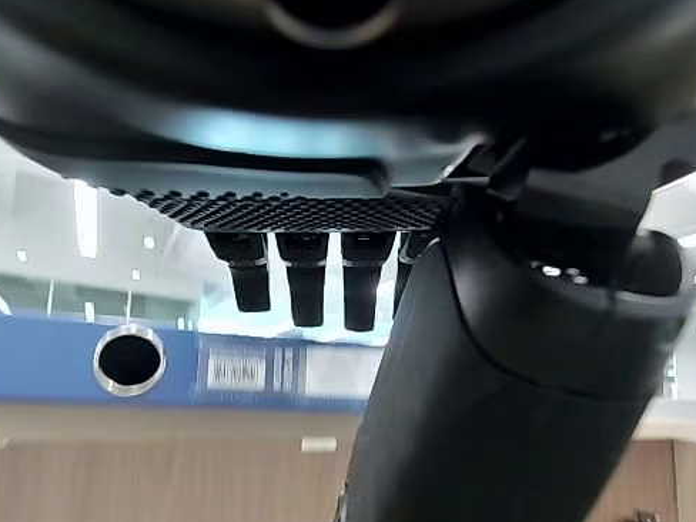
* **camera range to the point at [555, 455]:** 5.8 cm
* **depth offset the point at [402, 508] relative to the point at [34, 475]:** -19.9 cm
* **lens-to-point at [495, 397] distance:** 5.7 cm
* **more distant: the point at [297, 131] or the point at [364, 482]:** the point at [364, 482]
